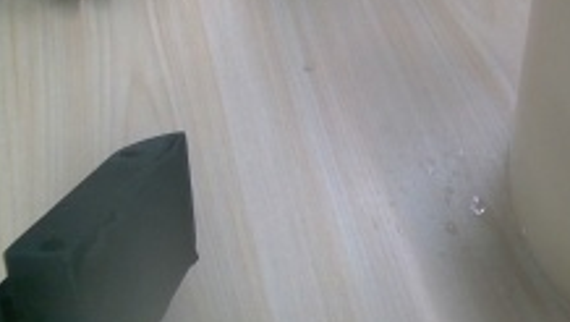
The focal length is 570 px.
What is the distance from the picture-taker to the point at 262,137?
24.7 cm

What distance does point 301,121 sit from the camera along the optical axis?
0.810 feet

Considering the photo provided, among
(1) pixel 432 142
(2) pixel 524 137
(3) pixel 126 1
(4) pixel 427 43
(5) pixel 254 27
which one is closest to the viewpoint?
(2) pixel 524 137

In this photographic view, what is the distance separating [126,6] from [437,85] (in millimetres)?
163

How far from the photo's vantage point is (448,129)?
232mm

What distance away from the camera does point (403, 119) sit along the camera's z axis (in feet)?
0.78

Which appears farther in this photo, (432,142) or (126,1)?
(126,1)

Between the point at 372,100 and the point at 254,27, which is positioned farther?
the point at 254,27

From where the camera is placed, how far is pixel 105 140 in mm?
261

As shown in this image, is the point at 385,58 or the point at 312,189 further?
the point at 385,58

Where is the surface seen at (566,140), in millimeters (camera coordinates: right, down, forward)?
(75, -5, 143)

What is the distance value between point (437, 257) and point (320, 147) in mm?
66

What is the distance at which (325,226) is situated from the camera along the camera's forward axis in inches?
8.81

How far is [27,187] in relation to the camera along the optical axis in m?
0.26

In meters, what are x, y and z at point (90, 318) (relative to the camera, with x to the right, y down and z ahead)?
(-0.021, 0.017, 0.068)

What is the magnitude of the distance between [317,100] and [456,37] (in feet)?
0.23

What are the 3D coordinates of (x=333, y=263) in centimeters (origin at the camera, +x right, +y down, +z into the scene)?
(1.9, 3.8, 21.7)

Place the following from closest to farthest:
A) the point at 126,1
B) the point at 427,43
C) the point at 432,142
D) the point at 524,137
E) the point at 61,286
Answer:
the point at 61,286 < the point at 524,137 < the point at 432,142 < the point at 427,43 < the point at 126,1

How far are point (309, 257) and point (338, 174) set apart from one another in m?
0.04

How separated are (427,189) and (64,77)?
179mm

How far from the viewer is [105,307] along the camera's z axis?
7.1cm

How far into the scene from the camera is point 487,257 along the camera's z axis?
206 millimetres

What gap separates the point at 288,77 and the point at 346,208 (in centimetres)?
7.0
